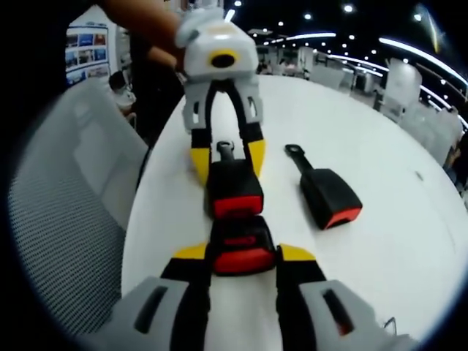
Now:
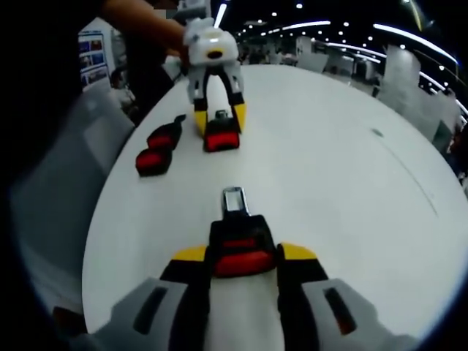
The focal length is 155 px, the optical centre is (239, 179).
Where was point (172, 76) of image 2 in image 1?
[183, 82]
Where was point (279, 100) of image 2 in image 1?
[337, 132]
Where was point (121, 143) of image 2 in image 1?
[129, 178]
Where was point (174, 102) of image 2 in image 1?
hidden
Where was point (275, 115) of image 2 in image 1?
[349, 158]
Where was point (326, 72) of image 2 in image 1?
[328, 85]
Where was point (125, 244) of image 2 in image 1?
out of view
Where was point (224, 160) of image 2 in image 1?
[342, 244]
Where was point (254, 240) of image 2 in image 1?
on the gripper
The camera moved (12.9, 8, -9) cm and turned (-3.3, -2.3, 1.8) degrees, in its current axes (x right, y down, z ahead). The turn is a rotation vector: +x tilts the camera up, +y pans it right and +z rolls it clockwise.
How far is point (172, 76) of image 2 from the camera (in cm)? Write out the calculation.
In image 1: (183, 82)
Lens distortion: too large to triangulate
Depth ~ 86.2 cm
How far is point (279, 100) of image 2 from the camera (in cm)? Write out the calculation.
In image 1: (337, 132)
Lens distortion: too large to triangulate
Depth ~ 37.6 cm
